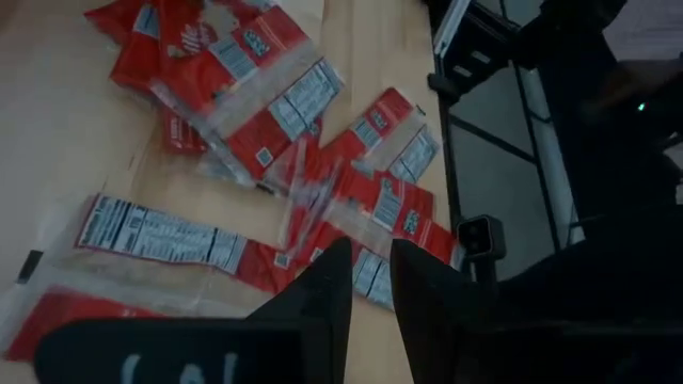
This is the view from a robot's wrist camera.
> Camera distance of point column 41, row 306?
Looking through the camera, point column 41, row 306 is about 0.209 m away.
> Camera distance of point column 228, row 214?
Looking through the camera, point column 228, row 214 is about 0.290 m away.
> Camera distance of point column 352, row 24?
Looking through the camera, point column 352, row 24 is about 0.464 m away.
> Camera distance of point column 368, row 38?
Looking through the camera, point column 368, row 38 is about 0.472 m away.
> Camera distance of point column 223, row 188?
Looking through the camera, point column 223, row 188 is about 0.294 m away.
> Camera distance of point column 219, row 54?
Looking through the camera, point column 219, row 54 is about 0.272 m away.
